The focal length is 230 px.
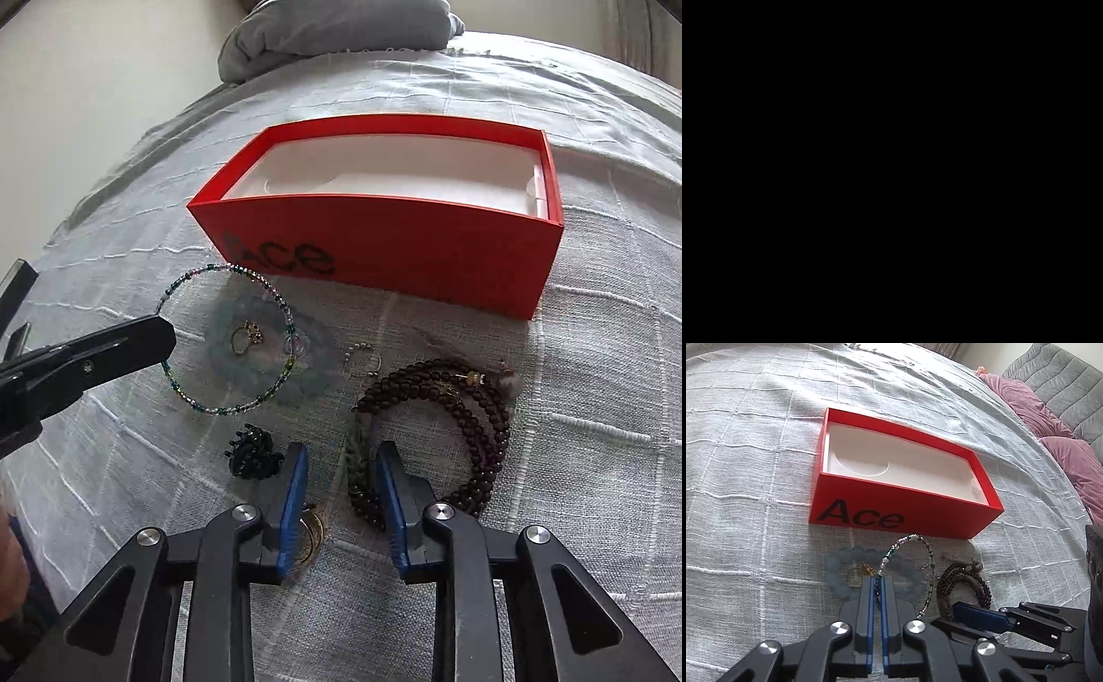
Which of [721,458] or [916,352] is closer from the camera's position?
[721,458]

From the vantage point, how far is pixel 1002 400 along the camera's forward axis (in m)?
1.038

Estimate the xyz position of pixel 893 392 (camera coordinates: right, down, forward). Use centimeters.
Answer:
(0.2, -23.6, 40.3)

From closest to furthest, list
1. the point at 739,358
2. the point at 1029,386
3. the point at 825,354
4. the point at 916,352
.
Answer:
the point at 739,358 < the point at 825,354 < the point at 916,352 < the point at 1029,386

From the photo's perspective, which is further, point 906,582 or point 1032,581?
point 1032,581

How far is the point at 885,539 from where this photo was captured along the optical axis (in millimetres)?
200

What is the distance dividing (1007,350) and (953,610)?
2.357m

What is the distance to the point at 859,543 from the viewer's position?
0.612 ft

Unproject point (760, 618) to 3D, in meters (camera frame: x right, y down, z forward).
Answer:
(-0.088, 0.069, 0.120)

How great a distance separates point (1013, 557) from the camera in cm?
26.7

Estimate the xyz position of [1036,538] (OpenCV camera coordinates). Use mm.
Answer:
(238, 40, 324)

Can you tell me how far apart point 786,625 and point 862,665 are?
0.092 m

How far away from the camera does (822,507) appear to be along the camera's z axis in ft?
0.538

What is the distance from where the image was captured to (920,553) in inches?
8.15

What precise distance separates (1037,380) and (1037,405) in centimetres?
31.6

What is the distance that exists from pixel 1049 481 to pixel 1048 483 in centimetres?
1.6

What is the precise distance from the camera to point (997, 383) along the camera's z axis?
1.151m

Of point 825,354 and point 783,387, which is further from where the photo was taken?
point 825,354

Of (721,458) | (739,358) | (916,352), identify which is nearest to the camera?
(721,458)

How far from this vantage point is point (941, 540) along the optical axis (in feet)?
0.751

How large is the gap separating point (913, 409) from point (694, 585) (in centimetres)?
41.6

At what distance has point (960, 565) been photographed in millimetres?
219

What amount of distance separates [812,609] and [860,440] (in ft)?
0.493
